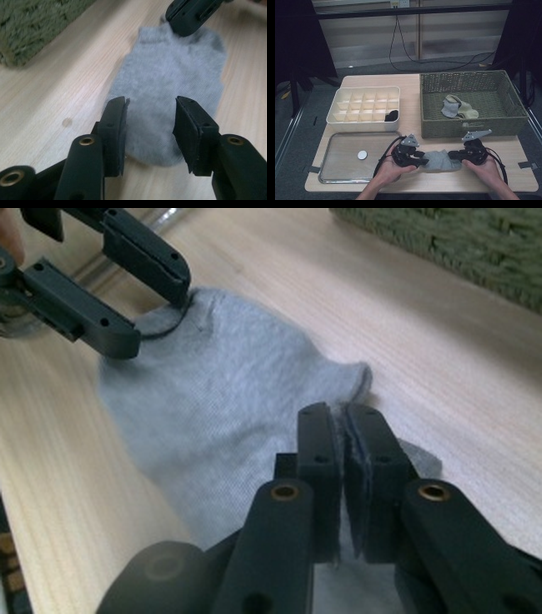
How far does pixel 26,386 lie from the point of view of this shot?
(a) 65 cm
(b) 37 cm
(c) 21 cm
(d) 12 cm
c
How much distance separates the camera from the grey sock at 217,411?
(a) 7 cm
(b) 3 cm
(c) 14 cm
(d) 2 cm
c
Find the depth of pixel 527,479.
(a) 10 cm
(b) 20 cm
a
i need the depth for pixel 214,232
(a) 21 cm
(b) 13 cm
a
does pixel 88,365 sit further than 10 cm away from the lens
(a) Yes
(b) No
a
